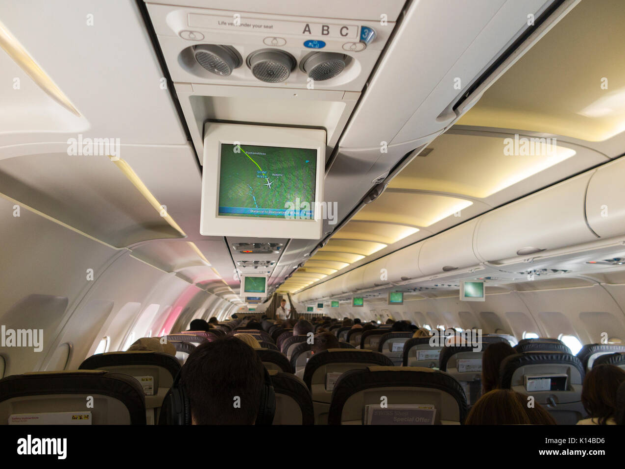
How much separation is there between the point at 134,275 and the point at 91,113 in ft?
21.0

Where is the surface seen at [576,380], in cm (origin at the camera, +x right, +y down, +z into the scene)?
(327, 181, 500)

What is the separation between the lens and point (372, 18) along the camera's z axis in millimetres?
1780

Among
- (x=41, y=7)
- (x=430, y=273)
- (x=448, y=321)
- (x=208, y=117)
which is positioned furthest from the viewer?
(x=448, y=321)

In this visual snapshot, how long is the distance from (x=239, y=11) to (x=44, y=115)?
6.42ft

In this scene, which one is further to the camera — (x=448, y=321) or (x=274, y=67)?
(x=448, y=321)

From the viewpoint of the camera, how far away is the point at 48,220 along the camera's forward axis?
4.52 m

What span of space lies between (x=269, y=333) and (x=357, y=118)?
1253cm

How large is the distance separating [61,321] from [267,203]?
5.05 metres

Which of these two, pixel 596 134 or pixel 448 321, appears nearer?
pixel 596 134

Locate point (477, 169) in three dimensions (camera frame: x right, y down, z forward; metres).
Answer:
(2.31, -0.90, 5.63)

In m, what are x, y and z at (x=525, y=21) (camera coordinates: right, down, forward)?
(0.94, -0.94, 1.78)

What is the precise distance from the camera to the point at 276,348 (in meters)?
6.68

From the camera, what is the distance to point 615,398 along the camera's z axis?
8.80 feet

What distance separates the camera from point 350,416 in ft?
9.04

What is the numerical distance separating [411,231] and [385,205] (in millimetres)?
1838

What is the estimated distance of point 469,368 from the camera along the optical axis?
6.50m

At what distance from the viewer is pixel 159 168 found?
3747mm

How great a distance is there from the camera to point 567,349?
22.2ft

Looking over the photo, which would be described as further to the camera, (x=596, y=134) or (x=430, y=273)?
(x=430, y=273)

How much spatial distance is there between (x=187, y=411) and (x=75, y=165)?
330 cm

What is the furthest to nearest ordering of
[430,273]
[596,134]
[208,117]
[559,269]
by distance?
[430,273]
[559,269]
[596,134]
[208,117]

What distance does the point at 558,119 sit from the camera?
159 inches
